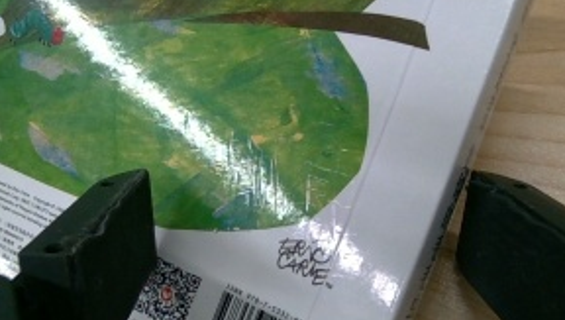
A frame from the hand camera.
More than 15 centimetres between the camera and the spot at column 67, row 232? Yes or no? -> No.
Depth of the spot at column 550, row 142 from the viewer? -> 11.4 centimetres.
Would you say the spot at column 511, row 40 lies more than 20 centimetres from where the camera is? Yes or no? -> No.
